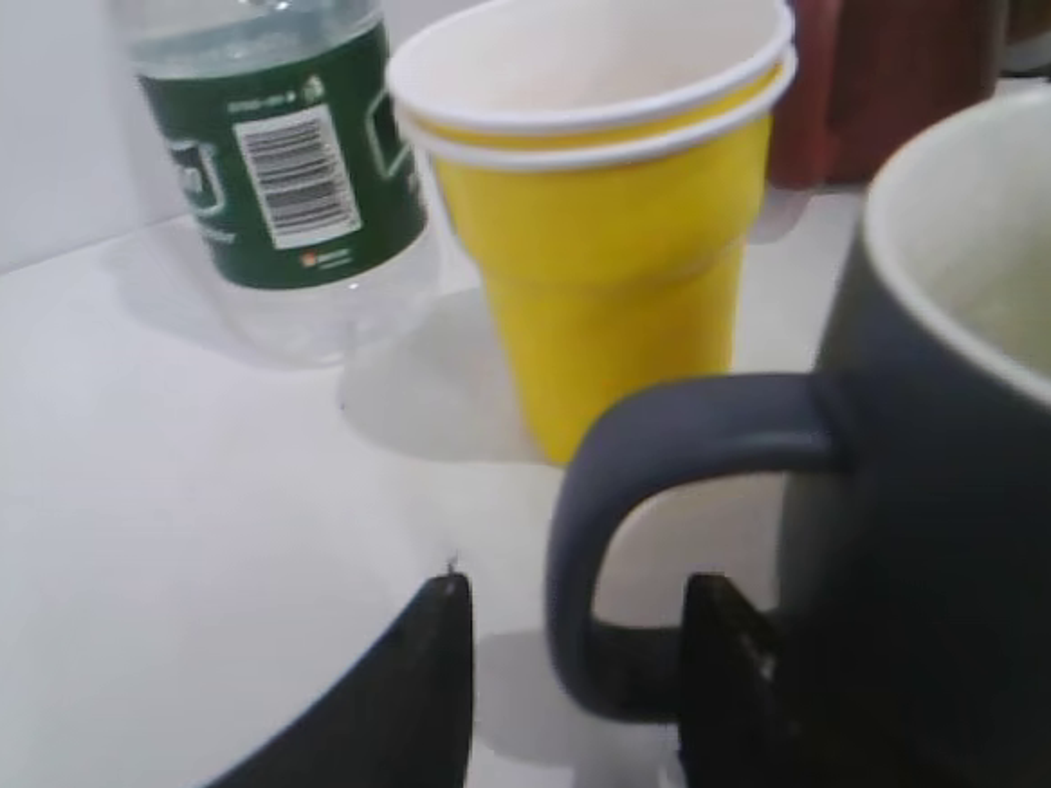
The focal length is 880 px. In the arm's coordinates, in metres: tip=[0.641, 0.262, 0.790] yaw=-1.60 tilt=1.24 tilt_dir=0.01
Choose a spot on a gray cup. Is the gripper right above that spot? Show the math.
Gray cup: at (958, 543)
Going straight down, the gripper lands at: (572, 664)
Offset right in the image ≈ 0.039 m
Offset up in the image ≈ -0.012 m (as if seen from straight overhead; perspective puts the point's pixel above the landing spot)
Image right, in the arm's axes = (cos(yaw), sin(yaw)) = (cos(-1.60), sin(-1.60)) = (-0.029, -1.000)
Image up, in the arm's axes = (-sin(yaw), cos(yaw)) = (1.000, -0.029)
Move = offset right × image right + offset up × image up = 0.039 × (-0.029, -1.000) + (-0.012) × (1.000, -0.029) = (-0.013, -0.039) m
Goal = tip + move = (0.641, 0.262) + (-0.013, -0.039) = (0.628, 0.223) m
Distance to move = √((-0.013)² + (-0.039)²) = 0.041 m
Lined up (within 0.02 m)? 0.041 ≥ 0.02, so no
